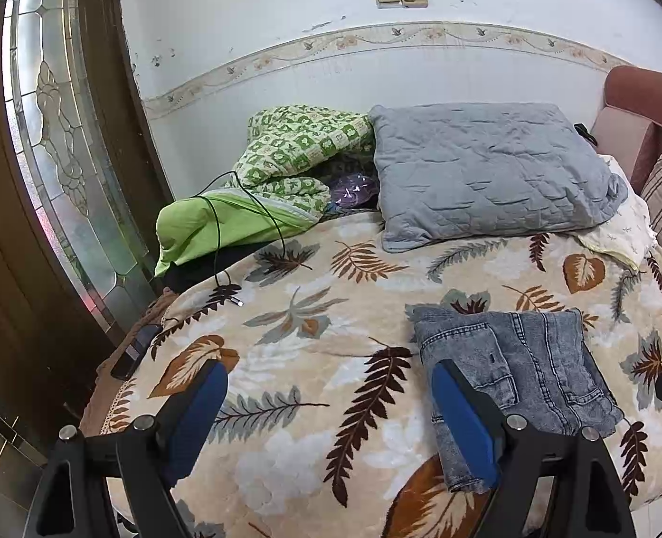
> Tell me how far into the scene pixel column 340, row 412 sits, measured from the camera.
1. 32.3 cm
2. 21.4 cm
1.
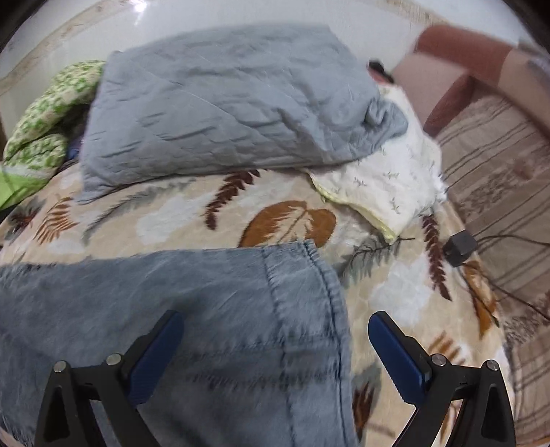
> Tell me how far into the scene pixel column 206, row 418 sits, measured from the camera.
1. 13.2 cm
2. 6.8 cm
1.
